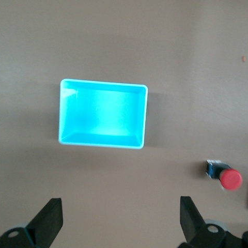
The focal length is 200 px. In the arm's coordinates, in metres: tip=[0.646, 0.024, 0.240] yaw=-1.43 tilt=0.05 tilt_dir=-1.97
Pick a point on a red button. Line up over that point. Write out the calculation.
Red button: at (231, 179)
Where the gripper would land: (125, 143)
Error right in the image ≈ 0.189 m
Error up in the image ≈ -0.058 m
Image right, in the arm's axes = (cos(yaw), sin(yaw)) = (cos(-1.43), sin(-1.43)) = (0.140, -0.990)
Image up, in the arm's axes = (-sin(yaw), cos(yaw)) = (0.990, 0.140)
Move = error right · image right + error up · image up = 0.189 · (0.140, -0.990) + (-0.058) · (0.990, 0.140) = (-0.031, -0.195) m
Target = tip + move = (0.646, 0.024) + (-0.031, -0.195) = (0.615, -0.171) m
Length of the move = √((-0.031)² + (-0.195)²) = 0.197 m
Lined up already (within 0.02 m)? 0.197 ≥ 0.02, so no
